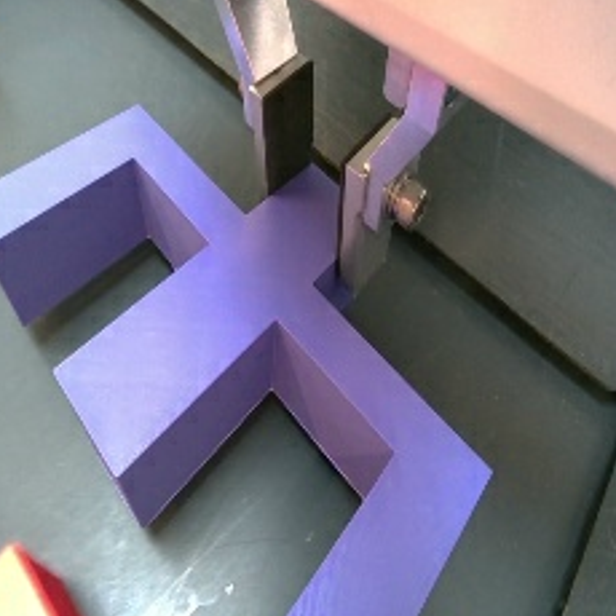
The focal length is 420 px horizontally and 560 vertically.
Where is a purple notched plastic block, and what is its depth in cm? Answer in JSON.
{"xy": [242, 317], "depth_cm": 12.3}
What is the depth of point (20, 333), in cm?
15.8
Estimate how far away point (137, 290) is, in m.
0.170
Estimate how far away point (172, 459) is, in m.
0.116
